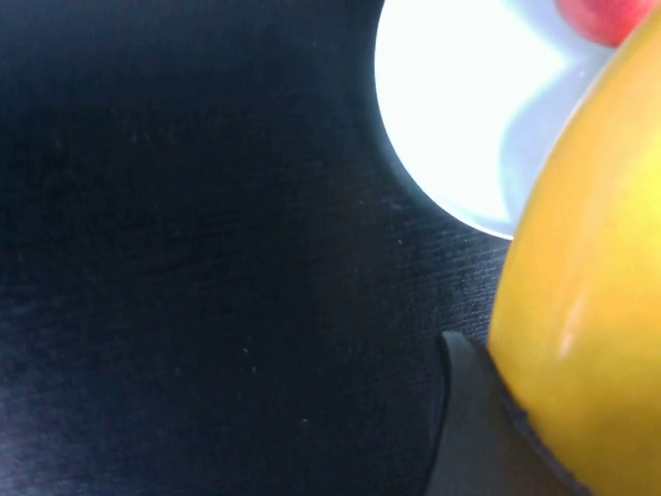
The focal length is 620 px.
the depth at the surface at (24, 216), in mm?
359 mm.
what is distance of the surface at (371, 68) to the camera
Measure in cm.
34.6 cm.
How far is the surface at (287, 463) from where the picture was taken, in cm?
36.6 cm.
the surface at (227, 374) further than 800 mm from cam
No.
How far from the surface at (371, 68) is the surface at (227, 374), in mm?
192 mm.
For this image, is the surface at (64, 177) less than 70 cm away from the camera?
Yes.
